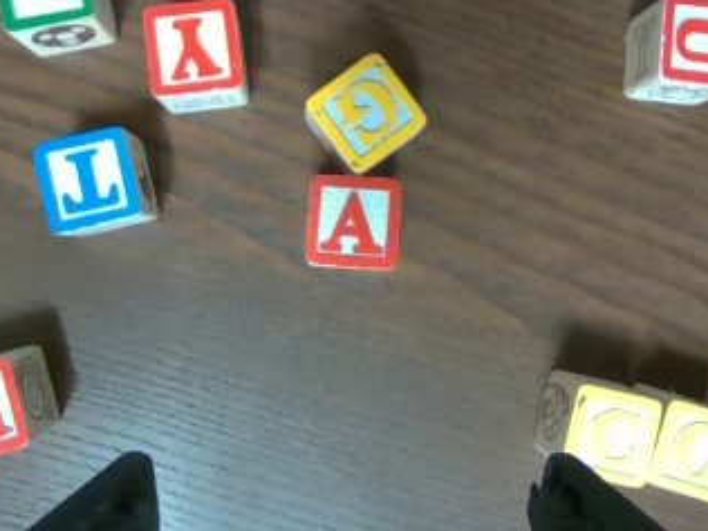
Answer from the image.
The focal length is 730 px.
Q1. Of the yellow-topped cube at (364, 110) or the red-lettered cube at (193, 32), which one would someone be wrong to call the one on the right in this photo?
A) the red-lettered cube B) the yellow-topped cube
A1. A

Q2. Which way, left or right, should the view swing so the shot moves off the yellow-topped cube at (364, 110) and onto the red-lettered cube at (193, 32)?
A) right B) left
A2. B

